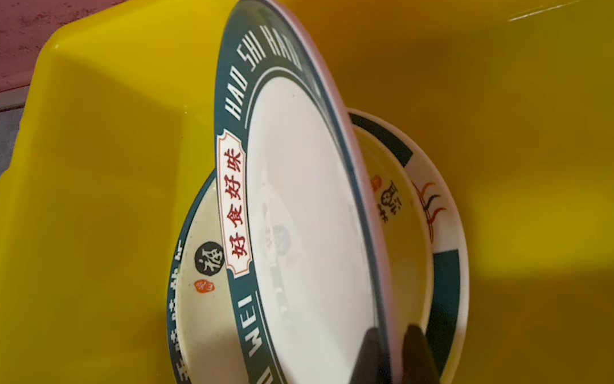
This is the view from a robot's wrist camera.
**Question:** Does the spot at (384, 349) appear closer to the camera than the spot at (505, 77) in this picture? (yes/no)
**Answer:** Yes.

**Question:** Find the depth of the spot at (528, 154). No need to be exact.
**Answer:** 7 in.

**Question:** So which is further, the spot at (527, 232) or the spot at (48, 306)?
**Answer:** The spot at (48, 306).

